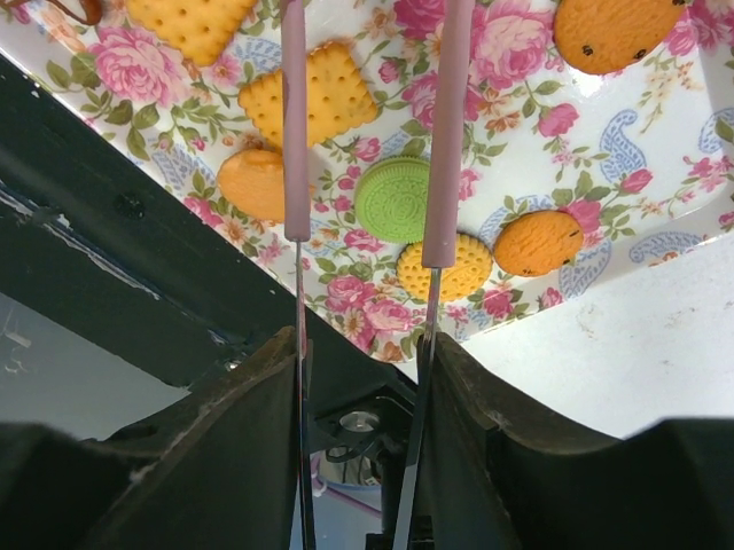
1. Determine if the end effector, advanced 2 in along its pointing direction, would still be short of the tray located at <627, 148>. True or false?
true
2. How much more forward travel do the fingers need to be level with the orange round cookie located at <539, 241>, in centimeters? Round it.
8 cm
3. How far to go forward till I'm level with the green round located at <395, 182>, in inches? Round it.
3 in
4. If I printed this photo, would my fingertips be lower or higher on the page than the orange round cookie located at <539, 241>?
lower
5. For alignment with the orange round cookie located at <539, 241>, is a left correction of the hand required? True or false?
false
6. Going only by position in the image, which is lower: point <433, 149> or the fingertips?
the fingertips
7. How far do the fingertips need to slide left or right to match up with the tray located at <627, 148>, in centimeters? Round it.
right: 11 cm
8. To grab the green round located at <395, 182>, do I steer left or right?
right
